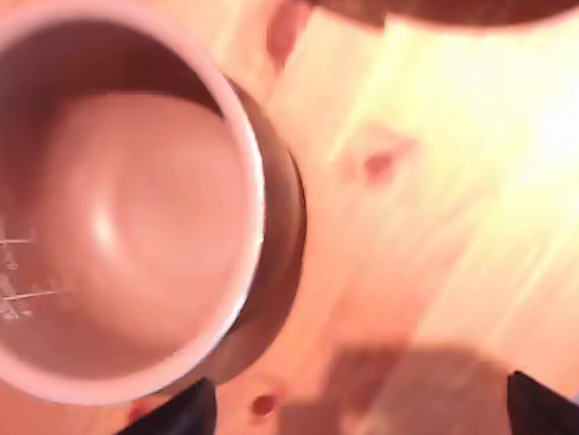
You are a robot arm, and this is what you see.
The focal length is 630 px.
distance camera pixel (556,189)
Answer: Somewhere near 325 mm.
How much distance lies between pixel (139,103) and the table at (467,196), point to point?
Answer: Best guess: 199 mm.
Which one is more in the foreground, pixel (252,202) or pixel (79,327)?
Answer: Pixel (252,202) is closer.
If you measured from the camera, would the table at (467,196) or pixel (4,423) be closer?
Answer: The table at (467,196) is nearer.
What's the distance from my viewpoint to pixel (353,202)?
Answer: Looks like 362 mm.
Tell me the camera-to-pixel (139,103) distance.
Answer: Its depth is about 384 mm.
